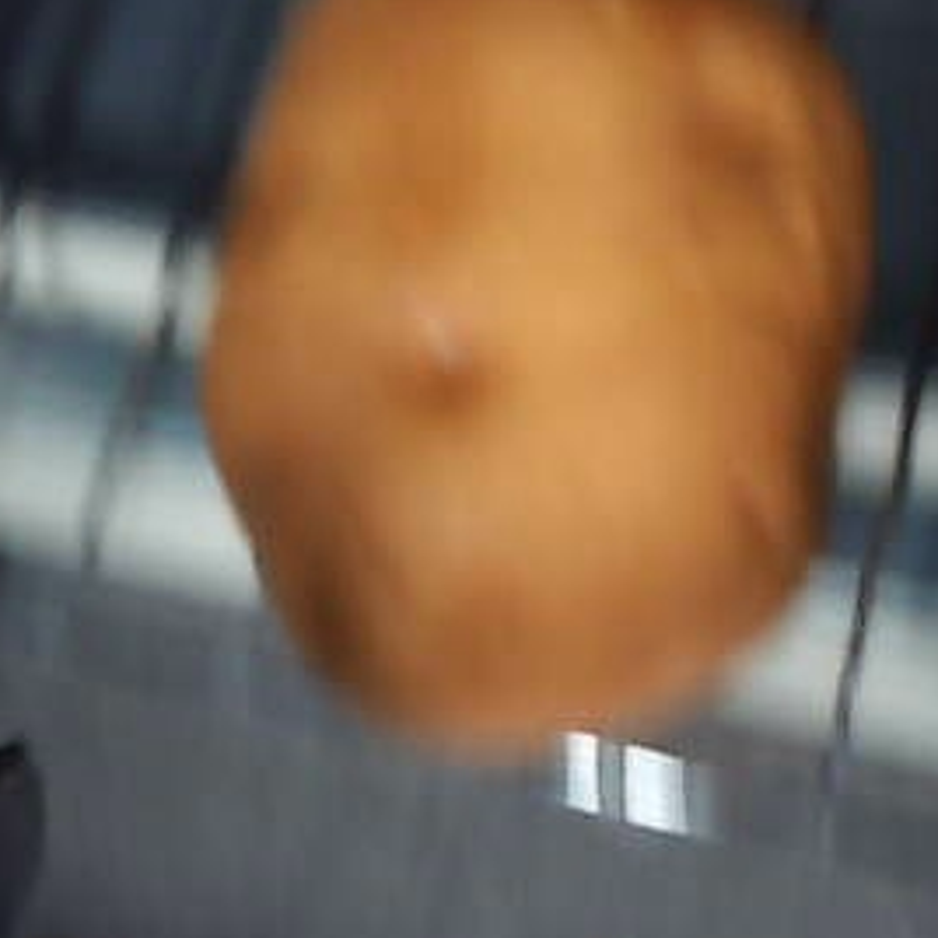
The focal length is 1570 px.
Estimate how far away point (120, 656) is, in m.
0.265
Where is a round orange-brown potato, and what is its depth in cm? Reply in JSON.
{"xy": [551, 257], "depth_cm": 13.6}
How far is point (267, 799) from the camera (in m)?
0.257
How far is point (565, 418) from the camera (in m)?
0.135
